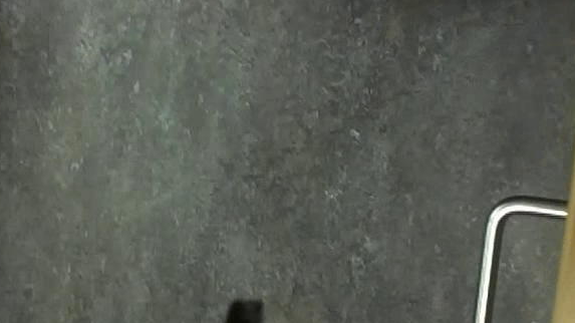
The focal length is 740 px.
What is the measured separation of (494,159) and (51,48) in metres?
0.789

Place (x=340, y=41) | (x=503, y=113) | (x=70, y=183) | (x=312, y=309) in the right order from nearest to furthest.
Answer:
(x=503, y=113) → (x=340, y=41) → (x=312, y=309) → (x=70, y=183)

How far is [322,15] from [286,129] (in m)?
0.185

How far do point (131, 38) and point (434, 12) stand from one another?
51.1 centimetres

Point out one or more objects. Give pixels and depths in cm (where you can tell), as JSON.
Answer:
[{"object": "steel bar handle", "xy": [485, 311]}, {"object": "floor", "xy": [165, 172], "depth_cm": 128.3}]

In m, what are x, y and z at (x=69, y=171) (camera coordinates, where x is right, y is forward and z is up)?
(-0.396, 1.357, -0.019)

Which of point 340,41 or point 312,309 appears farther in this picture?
point 312,309

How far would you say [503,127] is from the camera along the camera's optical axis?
1.057m

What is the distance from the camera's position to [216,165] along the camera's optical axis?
4.079 feet

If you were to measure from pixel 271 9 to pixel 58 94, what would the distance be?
1.430 ft

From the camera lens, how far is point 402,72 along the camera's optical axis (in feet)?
3.624

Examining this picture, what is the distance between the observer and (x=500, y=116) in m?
1.057

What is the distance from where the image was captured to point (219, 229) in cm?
125.6

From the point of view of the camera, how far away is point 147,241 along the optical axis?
1.317m

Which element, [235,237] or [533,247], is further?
[235,237]

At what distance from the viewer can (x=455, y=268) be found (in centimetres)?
110.9

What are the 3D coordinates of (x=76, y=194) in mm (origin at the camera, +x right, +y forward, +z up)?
(-385, 1359, -61)

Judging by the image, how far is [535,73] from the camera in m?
1.032
